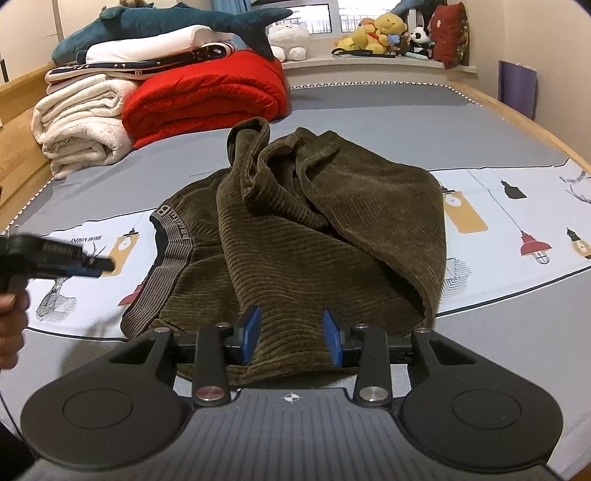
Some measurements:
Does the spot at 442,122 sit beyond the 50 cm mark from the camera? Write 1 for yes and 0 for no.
1
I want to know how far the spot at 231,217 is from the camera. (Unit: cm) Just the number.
35.2
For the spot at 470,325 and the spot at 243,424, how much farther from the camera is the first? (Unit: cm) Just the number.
21.1
